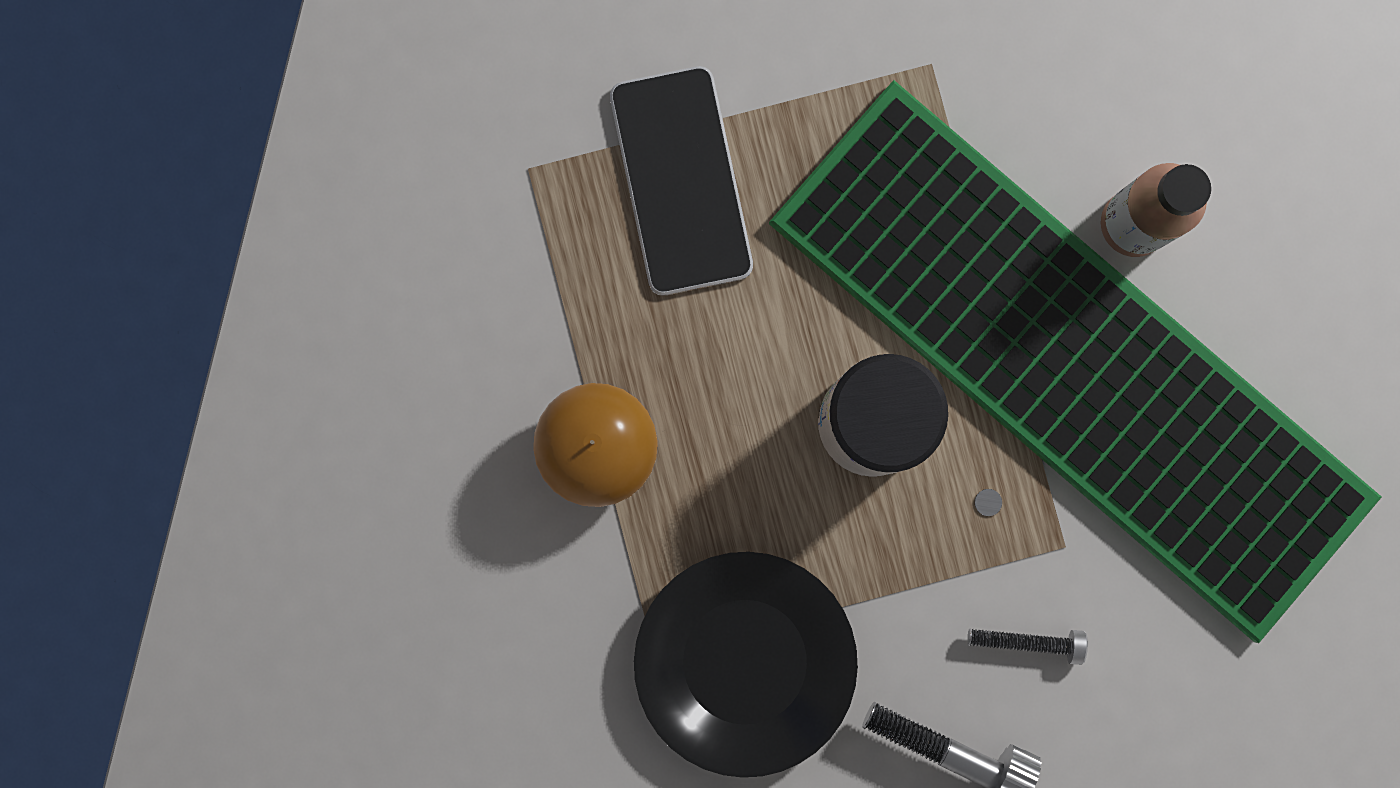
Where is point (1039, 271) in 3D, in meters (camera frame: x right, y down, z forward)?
(0.230, -0.083, 1.222)

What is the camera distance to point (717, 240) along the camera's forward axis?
4.030 feet

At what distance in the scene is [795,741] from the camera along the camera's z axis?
1198 millimetres

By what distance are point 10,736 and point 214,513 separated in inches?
38.33

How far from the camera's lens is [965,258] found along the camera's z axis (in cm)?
122.0

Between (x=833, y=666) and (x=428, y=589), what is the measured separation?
0.278 meters

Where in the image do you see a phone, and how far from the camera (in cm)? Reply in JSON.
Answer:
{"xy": [681, 181], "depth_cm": 123.1}

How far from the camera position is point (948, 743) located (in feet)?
3.887

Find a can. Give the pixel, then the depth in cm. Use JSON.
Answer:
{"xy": [883, 416], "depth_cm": 111.9}

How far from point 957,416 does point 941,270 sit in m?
0.100

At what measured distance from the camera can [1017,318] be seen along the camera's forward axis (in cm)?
121.7

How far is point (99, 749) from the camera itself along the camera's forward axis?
2.031 metres

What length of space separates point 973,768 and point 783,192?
0.407m

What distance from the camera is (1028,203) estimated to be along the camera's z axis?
48.25 inches

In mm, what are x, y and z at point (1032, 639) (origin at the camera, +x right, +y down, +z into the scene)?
(222, 164, 1204)

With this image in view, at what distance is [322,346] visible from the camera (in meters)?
1.231
